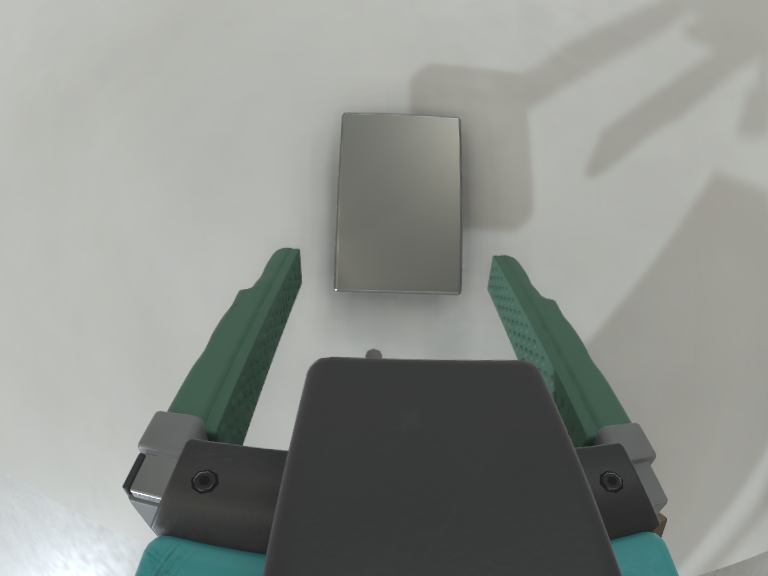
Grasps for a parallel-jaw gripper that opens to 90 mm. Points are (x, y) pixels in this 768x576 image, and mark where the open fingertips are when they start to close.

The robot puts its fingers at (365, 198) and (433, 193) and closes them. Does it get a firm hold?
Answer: No

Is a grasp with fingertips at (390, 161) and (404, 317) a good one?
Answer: No

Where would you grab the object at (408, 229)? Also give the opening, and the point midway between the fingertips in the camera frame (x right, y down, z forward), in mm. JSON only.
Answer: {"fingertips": [[318, 205], [475, 209]], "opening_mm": 81, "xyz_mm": [7, -41, 200]}

